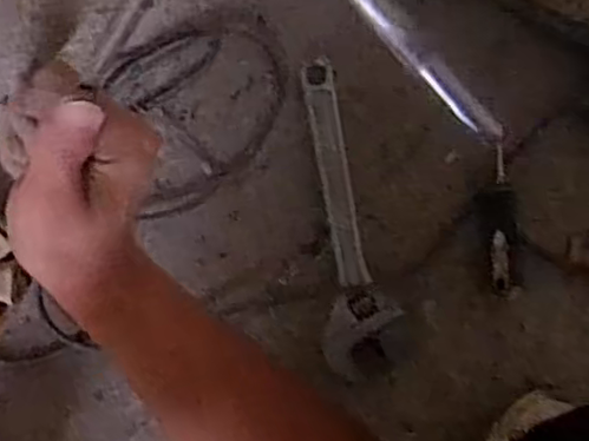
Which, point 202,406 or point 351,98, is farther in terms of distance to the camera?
point 351,98

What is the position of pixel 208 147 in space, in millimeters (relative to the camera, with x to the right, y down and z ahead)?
(-81, -69, 755)

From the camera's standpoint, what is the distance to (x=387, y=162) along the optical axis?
2.387 feet

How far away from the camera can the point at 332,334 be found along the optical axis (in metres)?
0.72

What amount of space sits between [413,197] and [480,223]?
2.47 inches

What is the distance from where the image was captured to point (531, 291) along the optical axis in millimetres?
710

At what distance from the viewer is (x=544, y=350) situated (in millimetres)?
715

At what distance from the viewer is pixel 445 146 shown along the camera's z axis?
2.328 feet

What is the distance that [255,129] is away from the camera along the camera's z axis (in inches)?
29.52

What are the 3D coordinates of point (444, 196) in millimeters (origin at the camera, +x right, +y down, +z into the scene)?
(133, -21, 717)

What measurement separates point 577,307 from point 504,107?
0.613ft

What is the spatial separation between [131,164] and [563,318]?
49.0cm

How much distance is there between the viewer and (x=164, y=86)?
754 mm

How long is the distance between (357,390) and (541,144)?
271mm

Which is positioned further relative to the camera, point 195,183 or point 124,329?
point 195,183

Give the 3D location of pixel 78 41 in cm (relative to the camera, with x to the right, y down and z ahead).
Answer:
(-20.8, -17.2, 76.5)

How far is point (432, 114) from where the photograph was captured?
70.8 cm

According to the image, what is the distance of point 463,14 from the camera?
0.74 metres

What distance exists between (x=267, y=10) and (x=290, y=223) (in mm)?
202

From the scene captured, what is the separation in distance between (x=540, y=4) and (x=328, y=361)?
37.4cm

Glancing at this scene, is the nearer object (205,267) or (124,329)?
(124,329)
